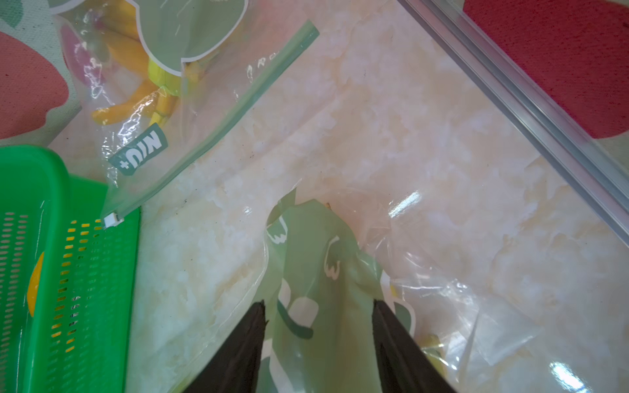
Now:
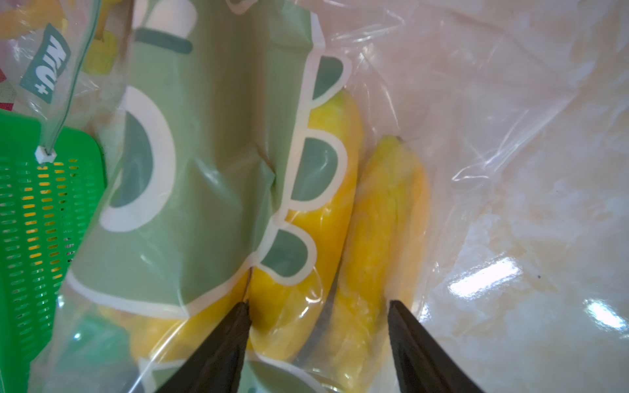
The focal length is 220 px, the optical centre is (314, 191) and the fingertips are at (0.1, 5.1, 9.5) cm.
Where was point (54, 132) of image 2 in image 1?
[131, 205]
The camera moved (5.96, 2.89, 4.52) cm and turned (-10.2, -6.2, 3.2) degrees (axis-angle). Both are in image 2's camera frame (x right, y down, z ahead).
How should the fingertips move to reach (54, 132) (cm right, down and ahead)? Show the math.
In image 1: (131, 205)
Lens distortion: small
Without the rotation = (131, 205) rotated by (10.2, 6.2, -3.2) degrees = (168, 175)
Parallax in x = 168 − 54 = 114 px
Pixels from centre = 168 − 314 = -146 px
Depth = (focal length × move right − pixels from centre × move ahead) / parallax = (220 × 5.96 − (-146) × 4.52) / 114 = (1311.2 − (-659.92)) / 114 = 1971.12 / 114 = 17.3 cm
Right of the camera ≈ -20.4 cm
Down from the camera ≈ -4.3 cm
From the fingertips = (right, down, depth) − fingertips = (-20.4, -4.3, 17.3) − (0.1, 5.1, 9.5) = (-20.5, -9.4, 7.8) cm
Between the fingers? no
